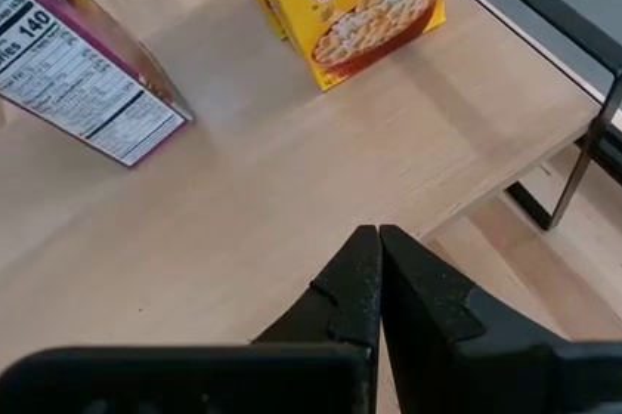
### Horizontal and vertical move so the jaws point at the box at pixel 18,22 (centimeters)? Format: JSON Count left and up as positive.
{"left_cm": 12.1, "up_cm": 4.3}

### Along the gripper's pointing direction, would the box at pixel 18,22 lie beyond a 5 cm advance? Format: JSON
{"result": true}

